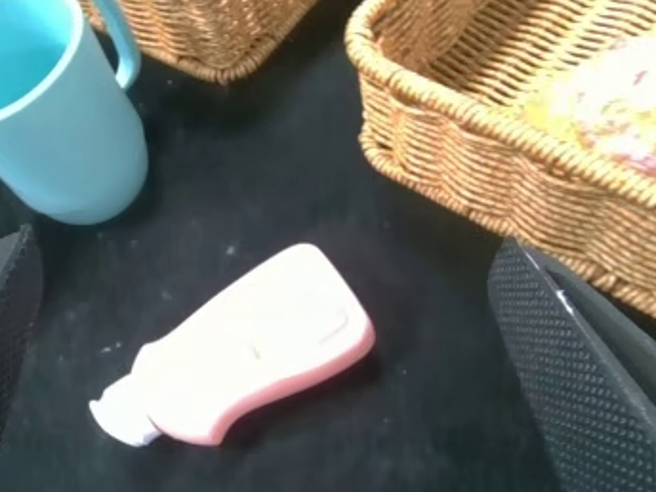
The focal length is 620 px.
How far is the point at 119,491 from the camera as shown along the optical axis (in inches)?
9.48

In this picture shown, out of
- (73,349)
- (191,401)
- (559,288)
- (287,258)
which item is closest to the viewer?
(559,288)

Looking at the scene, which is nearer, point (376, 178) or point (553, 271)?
point (553, 271)

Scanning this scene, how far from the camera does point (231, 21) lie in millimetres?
325

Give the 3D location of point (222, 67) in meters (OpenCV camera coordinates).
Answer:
(-0.059, -0.098, 0.342)

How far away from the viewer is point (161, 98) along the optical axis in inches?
13.85

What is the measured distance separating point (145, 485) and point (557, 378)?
18.5 centimetres

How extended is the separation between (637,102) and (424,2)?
0.103 m

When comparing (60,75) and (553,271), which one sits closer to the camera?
(553,271)

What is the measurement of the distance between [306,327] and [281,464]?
5.5cm

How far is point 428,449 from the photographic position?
9.32 inches

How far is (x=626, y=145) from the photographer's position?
227mm

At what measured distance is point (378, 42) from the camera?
10.44 inches

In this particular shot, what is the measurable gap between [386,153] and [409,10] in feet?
0.200

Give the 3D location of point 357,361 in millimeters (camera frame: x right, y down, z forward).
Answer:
(11, 47, 257)

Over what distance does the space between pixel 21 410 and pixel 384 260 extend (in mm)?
180

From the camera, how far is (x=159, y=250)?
29.9 cm

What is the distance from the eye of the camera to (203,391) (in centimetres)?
23.4

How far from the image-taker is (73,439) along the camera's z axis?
0.836ft

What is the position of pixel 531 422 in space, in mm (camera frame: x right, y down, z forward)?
(73, 65, 238)

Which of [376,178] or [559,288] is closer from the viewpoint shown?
[559,288]

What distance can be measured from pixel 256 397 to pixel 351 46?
0.142 m

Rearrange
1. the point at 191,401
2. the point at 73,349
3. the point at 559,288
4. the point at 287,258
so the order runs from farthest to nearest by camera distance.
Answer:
the point at 73,349
the point at 287,258
the point at 191,401
the point at 559,288
